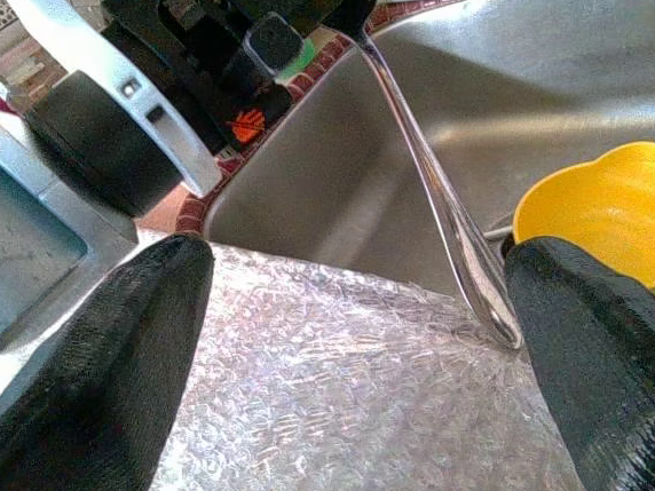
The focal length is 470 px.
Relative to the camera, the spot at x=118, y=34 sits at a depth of 12.0 centimeters.
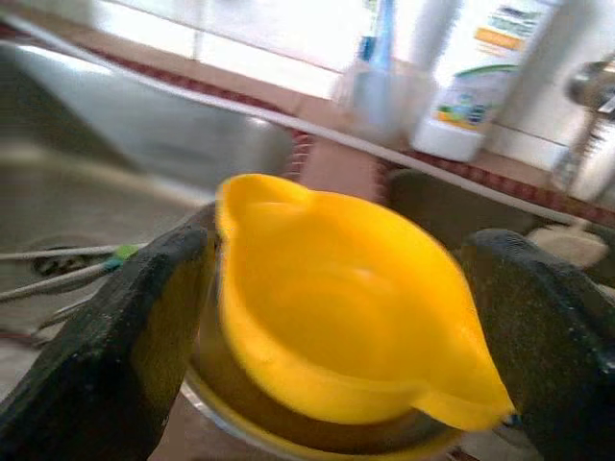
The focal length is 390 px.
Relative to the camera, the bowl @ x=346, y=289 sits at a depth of 18.9 centimeters.
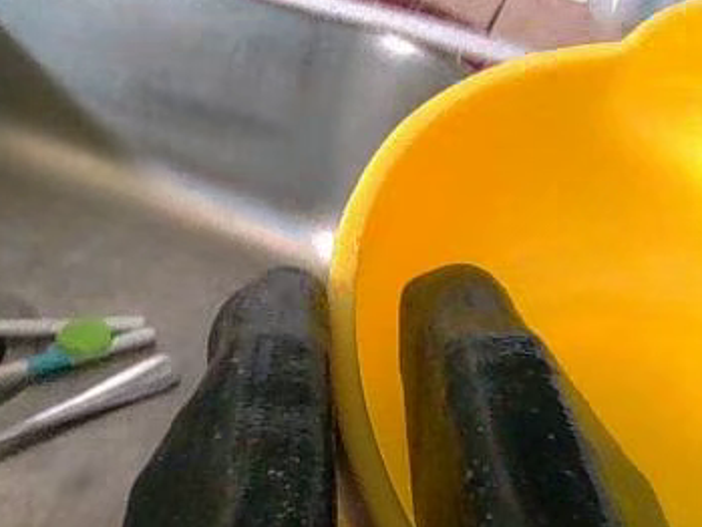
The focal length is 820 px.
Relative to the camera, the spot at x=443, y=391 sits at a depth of 7.4 centimeters.
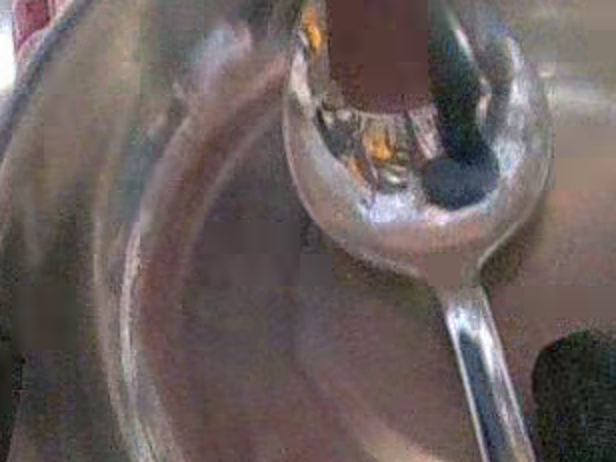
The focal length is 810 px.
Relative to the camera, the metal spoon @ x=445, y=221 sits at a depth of 12.2 centimeters.
